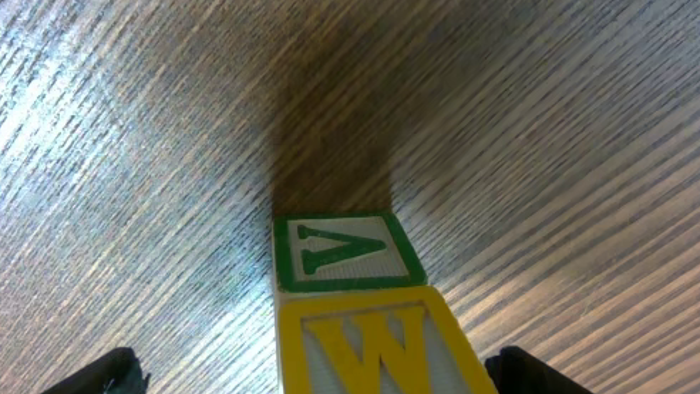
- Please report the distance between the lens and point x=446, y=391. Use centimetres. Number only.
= 6.5
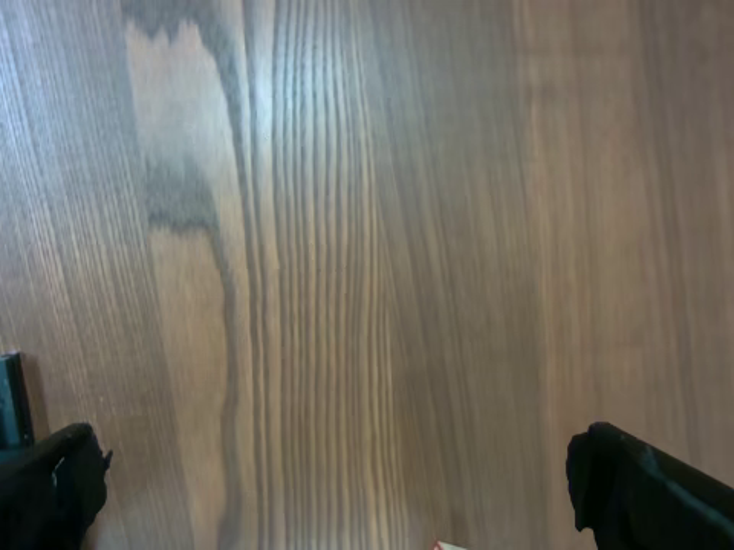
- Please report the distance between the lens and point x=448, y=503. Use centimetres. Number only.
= 37.7
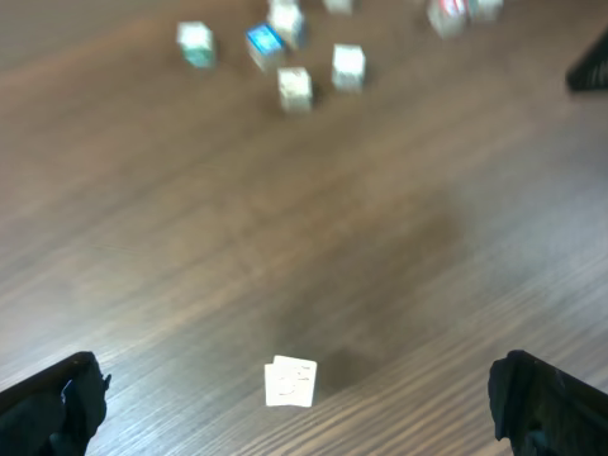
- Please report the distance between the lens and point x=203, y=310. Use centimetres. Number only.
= 38.9
